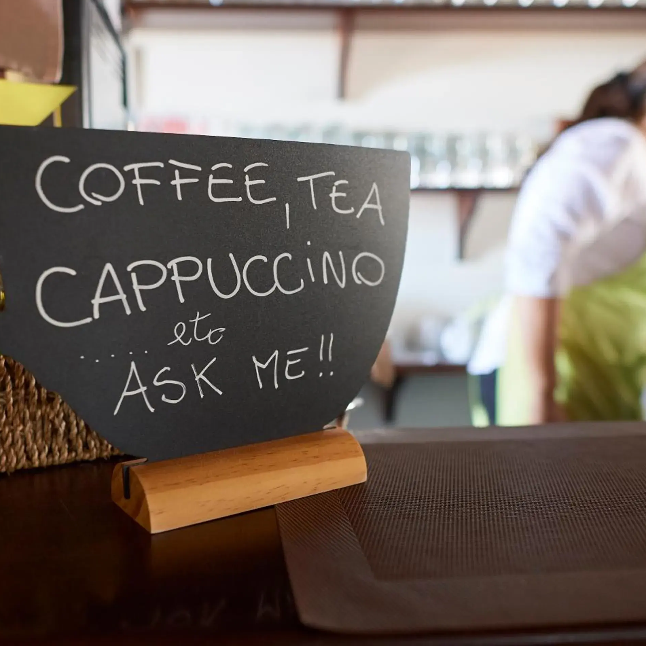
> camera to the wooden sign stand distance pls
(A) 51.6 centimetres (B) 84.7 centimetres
A
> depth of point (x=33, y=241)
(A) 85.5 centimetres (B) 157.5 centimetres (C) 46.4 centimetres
C
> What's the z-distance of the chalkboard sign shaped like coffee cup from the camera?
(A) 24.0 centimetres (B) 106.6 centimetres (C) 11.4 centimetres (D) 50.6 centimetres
D
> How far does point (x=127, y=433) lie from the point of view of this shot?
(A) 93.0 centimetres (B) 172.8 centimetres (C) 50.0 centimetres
C
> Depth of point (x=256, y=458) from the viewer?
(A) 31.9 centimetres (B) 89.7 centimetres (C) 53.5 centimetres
C
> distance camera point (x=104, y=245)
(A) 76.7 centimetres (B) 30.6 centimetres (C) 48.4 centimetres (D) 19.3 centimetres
C
